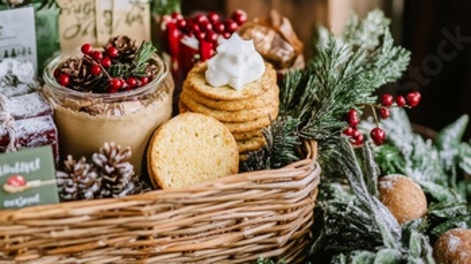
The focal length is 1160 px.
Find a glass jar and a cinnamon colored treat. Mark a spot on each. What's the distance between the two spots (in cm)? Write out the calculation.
Glass jar: at (109, 115), depth ≈ 81.7 cm
Cinnamon colored treat: at (2, 139), depth ≈ 80.0 cm
Gap across the image ≈ 7.6 cm
Depth gap = 81.7 - 80.0 = 1.7 cm
Straight-line distance = sqrt(gap across the image^2 + depth gap^2) = sqrt(7.6^2 + 1.7^2) = 7.8 cm
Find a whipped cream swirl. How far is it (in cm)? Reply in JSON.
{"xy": [235, 63], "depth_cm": 83.0}
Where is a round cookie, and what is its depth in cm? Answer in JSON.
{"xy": [230, 113], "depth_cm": 83.3}
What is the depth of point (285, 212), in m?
0.81
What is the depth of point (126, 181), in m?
0.79
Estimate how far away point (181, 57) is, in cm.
95.8
